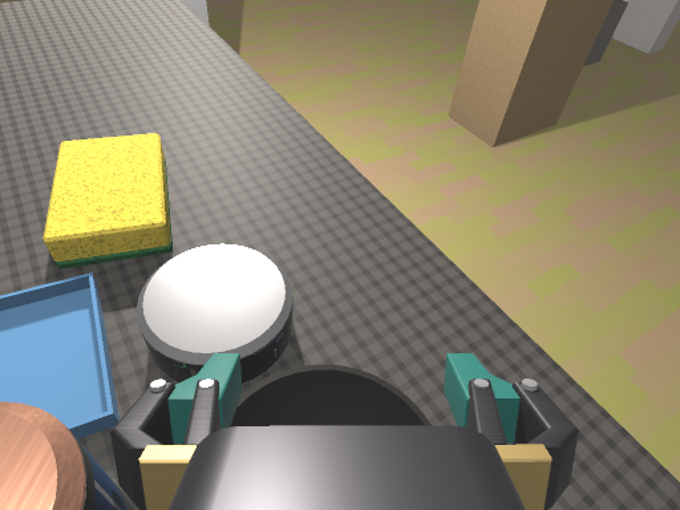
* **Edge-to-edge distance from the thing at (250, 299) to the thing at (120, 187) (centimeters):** 3.4
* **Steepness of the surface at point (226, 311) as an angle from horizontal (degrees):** 0
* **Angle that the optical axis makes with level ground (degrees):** 46
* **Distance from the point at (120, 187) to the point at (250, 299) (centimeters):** 14.3
